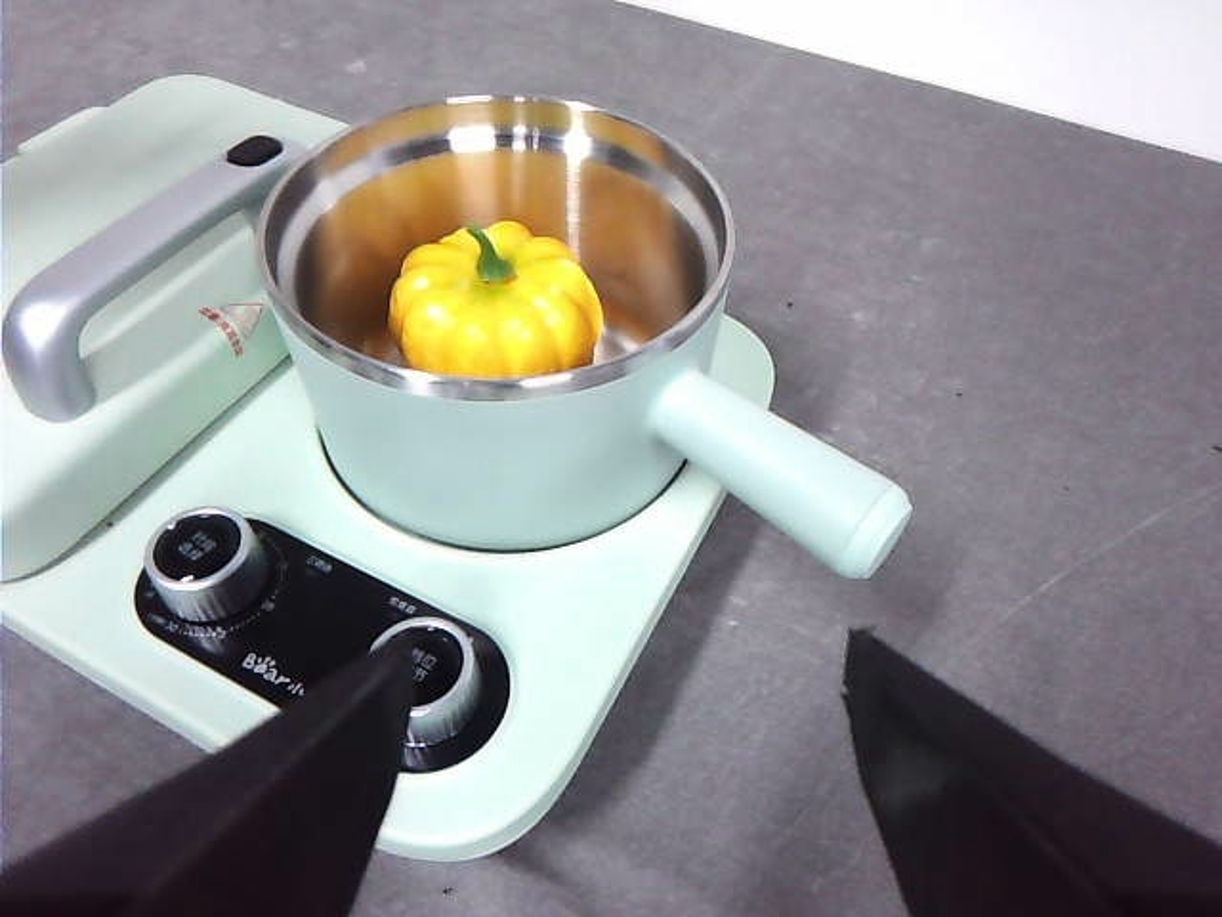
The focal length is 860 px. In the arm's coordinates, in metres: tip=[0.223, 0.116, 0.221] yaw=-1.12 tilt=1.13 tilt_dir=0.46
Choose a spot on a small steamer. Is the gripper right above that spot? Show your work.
Small steamer: at (512, 436)
Where the gripper would land: below the picture
Error right in the picture ≈ -0.036 m
Error up in the picture ≈ 0.120 m
Picture right, in the arm's axes = (cos(yaw), sin(yaw)) = (cos(-1.12), sin(-1.12)) = (0.436, -0.900)
Picture up, in the arm's axes = (-sin(yaw), cos(yaw)) = (0.900, 0.436)
Move = error right * picture right + error up * picture up = -0.036 * (0.436, -0.900) + 0.120 * (0.900, 0.436) = (0.092, 0.085) m
Goal = tip + move = (0.223, 0.116) + (0.092, 0.085) = (0.315, 0.201) m
Distance to move = sqrt(0.092^2 + 0.085^2) = 0.125 m
Lined up (within 0.02 m)? 0.125 >= 0.02, so no
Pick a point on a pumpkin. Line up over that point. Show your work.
Pumpkin: at (493, 304)
Where the gripper would land: below the picture
Error right in the picture ≈ -0.051 m
Error up in the picture ≈ 0.196 m
Picture right, in the arm's axes = (cos(yaw), sin(yaw)) = (cos(-1.12), sin(-1.12)) = (0.436, -0.900)
Picture up, in the arm's axes = (-sin(yaw), cos(yaw)) = (0.900, 0.436)
Move = error right * picture right + error up * picture up = -0.051 * (0.436, -0.900) + 0.196 * (0.900, 0.436) = (0.154, 0.131) m
Goal = tip + move = (0.223, 0.116) + (0.154, 0.131) = (0.377, 0.247) m
Distance to move = sqrt(0.154^2 + 0.131^2) = 0.202 m
Lined up before moving (within 0.02 m)? 0.202 >= 0.02, so no
